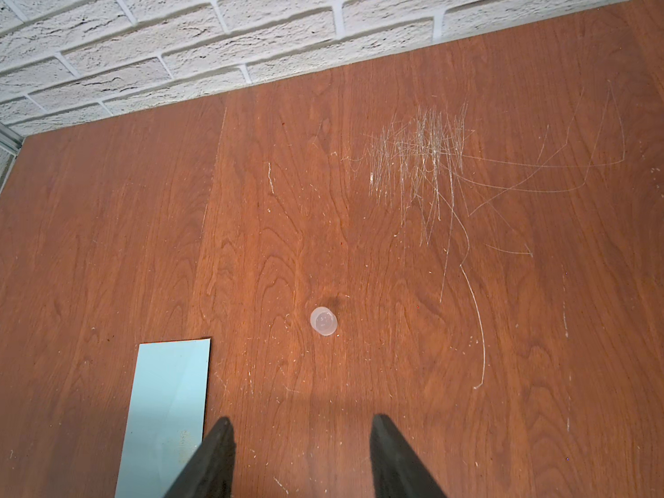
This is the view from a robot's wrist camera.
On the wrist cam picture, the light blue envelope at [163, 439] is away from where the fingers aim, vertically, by 0.243 m down.
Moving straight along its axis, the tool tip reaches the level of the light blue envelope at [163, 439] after 0.165 m.
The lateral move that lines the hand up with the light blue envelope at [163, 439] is 0.157 m left.
